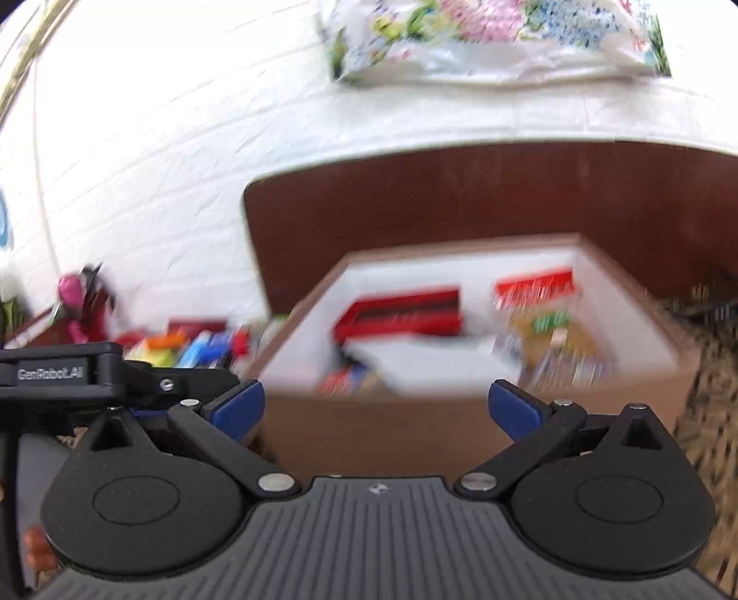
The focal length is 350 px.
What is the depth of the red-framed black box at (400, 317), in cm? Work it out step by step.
Physical size: about 14.0 cm
Endpoints: (335, 324), (460, 311)
Size in the image = sqrt((460 - 335)^2 + (324 - 311)^2) = 126 px
Depth = focal length * physical size / size in the image = 350 * 14.0 / 126 = 38.9 cm
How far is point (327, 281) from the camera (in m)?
0.387
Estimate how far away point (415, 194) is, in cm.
40.7
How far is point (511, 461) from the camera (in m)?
0.062
